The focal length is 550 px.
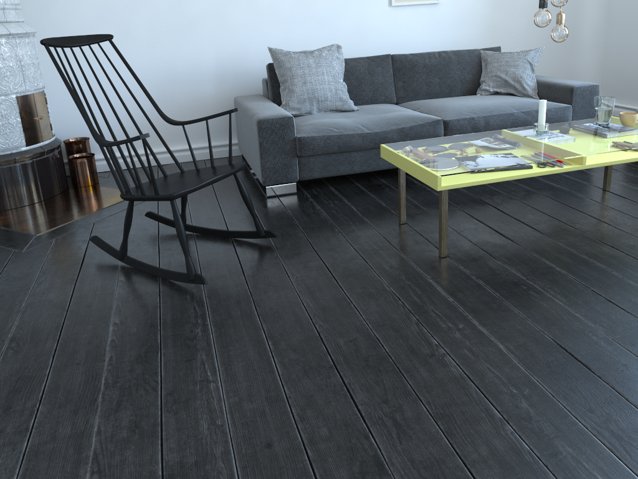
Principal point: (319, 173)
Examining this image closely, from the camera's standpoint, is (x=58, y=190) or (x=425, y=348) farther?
(x=58, y=190)

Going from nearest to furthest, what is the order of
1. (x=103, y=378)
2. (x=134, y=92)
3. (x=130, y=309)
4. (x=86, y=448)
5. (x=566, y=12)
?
1. (x=86, y=448)
2. (x=103, y=378)
3. (x=130, y=309)
4. (x=134, y=92)
5. (x=566, y=12)

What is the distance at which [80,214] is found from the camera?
3.18 metres

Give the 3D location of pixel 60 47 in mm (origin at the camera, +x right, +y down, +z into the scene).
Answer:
(-1166, -573, 2477)

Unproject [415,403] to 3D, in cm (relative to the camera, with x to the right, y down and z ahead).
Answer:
(27, 63, 151)

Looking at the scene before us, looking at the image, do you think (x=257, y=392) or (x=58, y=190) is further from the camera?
(x=58, y=190)

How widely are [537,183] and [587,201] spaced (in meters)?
0.37

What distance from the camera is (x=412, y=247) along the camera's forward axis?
8.19ft

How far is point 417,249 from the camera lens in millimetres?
2469

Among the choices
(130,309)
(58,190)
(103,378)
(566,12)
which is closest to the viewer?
(103,378)

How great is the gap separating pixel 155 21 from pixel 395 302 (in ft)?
9.35

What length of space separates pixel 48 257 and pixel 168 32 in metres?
1.97

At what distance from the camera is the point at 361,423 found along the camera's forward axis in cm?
145

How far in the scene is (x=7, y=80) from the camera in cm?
322

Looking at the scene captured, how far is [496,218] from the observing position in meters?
2.78

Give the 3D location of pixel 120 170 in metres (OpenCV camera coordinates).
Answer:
(-0.83, -0.01, 2.30)

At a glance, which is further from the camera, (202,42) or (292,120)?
(202,42)

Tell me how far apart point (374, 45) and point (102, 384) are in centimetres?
341

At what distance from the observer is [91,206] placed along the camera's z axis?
3309 mm

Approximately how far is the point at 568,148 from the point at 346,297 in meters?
8.68

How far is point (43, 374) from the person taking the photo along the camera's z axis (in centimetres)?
173

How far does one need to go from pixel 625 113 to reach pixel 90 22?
340cm

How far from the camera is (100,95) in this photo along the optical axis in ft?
13.0
